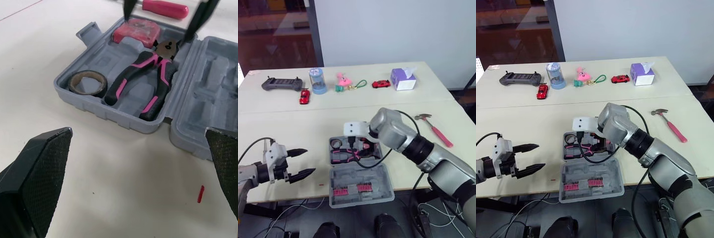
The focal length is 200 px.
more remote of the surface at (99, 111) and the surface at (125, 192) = the surface at (99, 111)
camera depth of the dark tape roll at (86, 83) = 22.2 centimeters
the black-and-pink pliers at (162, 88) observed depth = 21.3 centimeters
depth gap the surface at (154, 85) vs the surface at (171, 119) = 4.0 centimeters
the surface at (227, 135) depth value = 8.1 centimeters
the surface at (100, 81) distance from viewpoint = 22.3 centimeters
